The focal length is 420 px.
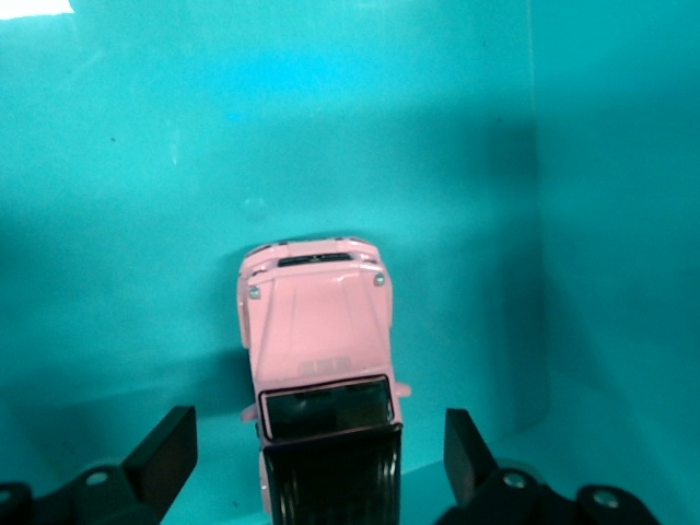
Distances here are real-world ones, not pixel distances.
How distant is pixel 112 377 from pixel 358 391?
0.097 m

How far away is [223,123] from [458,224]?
10.0cm

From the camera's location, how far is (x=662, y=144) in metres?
0.126

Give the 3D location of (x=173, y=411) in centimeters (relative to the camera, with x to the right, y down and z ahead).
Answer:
(-6.1, 5.0, 14.2)

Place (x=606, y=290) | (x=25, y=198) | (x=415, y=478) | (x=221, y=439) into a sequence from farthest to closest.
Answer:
1. (x=415, y=478)
2. (x=221, y=439)
3. (x=606, y=290)
4. (x=25, y=198)

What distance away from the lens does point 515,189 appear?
179 millimetres

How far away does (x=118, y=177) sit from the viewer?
0.459 feet

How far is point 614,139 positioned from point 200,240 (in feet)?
0.482

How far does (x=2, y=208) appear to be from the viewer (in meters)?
0.136

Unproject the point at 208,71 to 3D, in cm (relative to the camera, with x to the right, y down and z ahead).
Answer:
(-4.7, -6.3, 13.7)

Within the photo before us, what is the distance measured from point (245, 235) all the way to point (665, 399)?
16.3 centimetres

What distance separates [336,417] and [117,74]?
131 millimetres

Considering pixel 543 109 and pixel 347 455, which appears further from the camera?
pixel 543 109

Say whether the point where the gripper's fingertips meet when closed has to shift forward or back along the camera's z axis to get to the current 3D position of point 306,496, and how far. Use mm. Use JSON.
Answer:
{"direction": "back", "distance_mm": 22}

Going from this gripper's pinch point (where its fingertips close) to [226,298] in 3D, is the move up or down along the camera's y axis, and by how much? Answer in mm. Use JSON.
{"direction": "up", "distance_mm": 47}

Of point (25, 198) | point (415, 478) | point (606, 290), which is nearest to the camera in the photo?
point (25, 198)

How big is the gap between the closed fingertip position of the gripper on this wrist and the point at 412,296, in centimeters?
6.2

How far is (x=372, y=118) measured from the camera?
15.4 centimetres

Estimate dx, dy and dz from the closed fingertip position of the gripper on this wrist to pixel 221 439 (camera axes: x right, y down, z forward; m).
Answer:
(-0.047, 0.017, 0.021)

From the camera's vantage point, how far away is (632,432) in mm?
169

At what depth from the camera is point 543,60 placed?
0.159 meters

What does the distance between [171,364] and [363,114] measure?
12.1 centimetres

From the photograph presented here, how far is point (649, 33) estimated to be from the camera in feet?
0.396

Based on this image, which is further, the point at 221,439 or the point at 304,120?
the point at 221,439

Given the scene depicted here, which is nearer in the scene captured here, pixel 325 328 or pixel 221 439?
pixel 325 328

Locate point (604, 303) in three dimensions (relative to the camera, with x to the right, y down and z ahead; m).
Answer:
(0.099, 0.015, 0.165)

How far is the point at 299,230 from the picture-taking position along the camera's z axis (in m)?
0.160
